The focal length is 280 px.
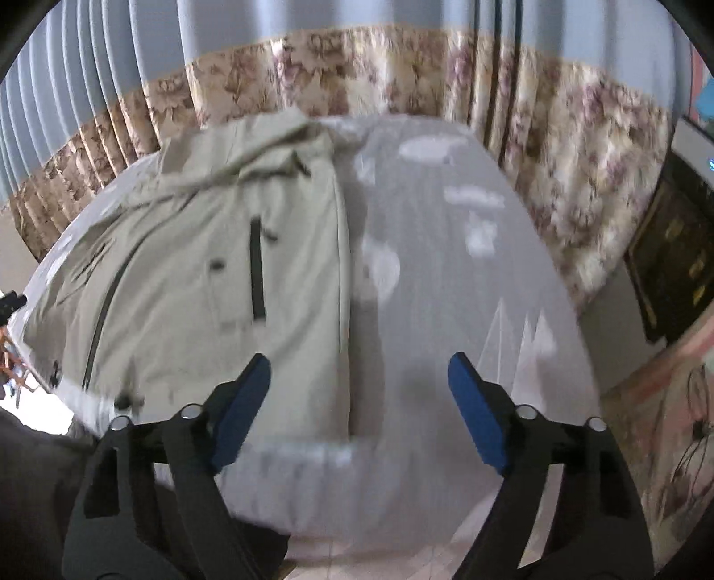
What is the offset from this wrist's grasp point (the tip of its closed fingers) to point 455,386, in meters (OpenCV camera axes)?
(0.039, 0.004, -0.029)

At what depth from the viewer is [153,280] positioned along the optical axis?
25.4 cm

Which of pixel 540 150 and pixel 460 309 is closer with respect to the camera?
pixel 460 309

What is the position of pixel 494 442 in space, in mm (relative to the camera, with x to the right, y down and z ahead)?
(40, 46, 63)

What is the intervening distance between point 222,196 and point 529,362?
41.8 cm

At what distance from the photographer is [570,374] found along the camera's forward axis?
163 mm

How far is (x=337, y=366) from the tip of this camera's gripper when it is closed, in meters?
0.056

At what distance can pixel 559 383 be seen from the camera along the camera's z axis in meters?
0.161

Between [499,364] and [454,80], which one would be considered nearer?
[499,364]

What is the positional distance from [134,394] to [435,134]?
1.985ft

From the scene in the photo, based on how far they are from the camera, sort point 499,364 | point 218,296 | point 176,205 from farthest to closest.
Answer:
point 176,205 → point 218,296 → point 499,364

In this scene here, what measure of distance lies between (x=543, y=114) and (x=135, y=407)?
39.18 inches

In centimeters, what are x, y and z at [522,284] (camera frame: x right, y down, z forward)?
(15.4, -0.1, 22.4)

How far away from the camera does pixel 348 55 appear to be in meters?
0.551

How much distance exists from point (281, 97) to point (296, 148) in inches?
17.93

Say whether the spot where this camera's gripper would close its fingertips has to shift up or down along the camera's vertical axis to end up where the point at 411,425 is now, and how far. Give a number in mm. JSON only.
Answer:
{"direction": "down", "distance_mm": 53}

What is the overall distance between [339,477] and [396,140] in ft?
1.628

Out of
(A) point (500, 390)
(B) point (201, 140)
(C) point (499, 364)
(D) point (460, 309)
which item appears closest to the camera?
(A) point (500, 390)

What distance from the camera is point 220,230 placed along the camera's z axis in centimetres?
30.2

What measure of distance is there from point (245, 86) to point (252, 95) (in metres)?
0.039

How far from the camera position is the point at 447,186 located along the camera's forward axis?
33.4cm

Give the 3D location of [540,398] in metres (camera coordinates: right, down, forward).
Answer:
(0.134, 0.083, 0.157)

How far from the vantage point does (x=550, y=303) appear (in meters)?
0.208

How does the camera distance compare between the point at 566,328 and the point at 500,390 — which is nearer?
the point at 500,390

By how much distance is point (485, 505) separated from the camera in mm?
116

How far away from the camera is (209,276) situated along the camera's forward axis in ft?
0.827

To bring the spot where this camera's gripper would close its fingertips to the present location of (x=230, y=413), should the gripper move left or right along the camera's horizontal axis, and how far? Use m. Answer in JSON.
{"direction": "left", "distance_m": 0.039}
